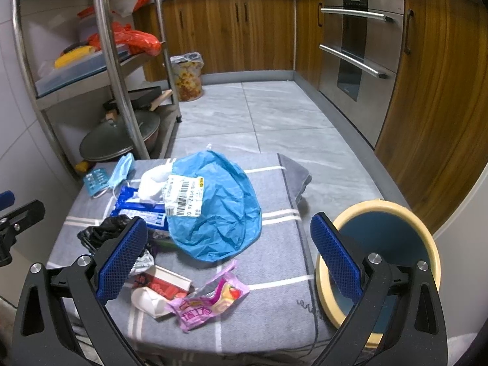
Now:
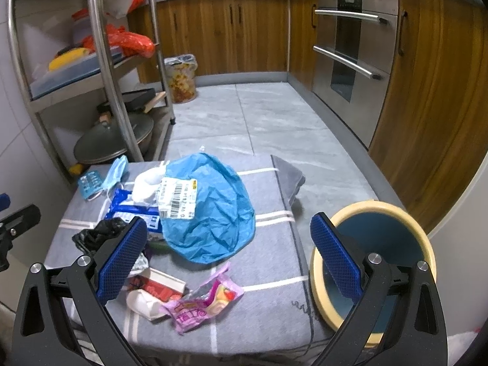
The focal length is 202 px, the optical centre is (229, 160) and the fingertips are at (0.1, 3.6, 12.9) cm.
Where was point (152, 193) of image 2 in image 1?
[158, 191]
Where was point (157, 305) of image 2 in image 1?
[162, 303]
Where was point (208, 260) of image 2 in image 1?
[215, 258]
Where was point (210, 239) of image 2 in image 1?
[216, 237]
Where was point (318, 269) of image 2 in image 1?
[324, 268]
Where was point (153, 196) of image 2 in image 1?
[159, 194]
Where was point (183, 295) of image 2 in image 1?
[188, 293]
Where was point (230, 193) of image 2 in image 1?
[237, 191]
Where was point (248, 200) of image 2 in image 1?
[255, 199]
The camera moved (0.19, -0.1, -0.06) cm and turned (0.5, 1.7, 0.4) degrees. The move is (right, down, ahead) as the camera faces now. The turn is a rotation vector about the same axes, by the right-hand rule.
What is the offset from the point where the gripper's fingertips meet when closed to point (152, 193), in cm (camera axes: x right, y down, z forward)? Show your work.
Same point in image 1: (158, 191)
Lens distortion: small
With the camera's turn undone = (158, 191) rotated by (-0.5, -1.7, -0.4) degrees = (151, 194)
Parallax in x = 151 - 152 = -1 px, too small to triangulate
Depth ~ 30.8 cm
Right of the camera ~ -12.6 cm
Down from the camera ~ 5.3 cm
Offset = (right, down, depth) - fingertips = (-12.6, 5.3, 30.8) - (0.1, 3.6, 12.9) = (-12.7, 1.7, 17.9) cm
Between the fingers? no
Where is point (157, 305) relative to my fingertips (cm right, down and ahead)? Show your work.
Same point in image 1: (162, 303)
Lens distortion: too large to triangulate
Depth ~ 20.5 cm
Right of the camera ~ -9.6 cm
Down from the camera ~ 19.3 cm
Offset = (right, down, depth) - fingertips = (-9.6, 19.3, 20.5) - (0.1, 3.6, 12.9) = (-9.7, 15.7, 7.6) cm
Between the fingers? no
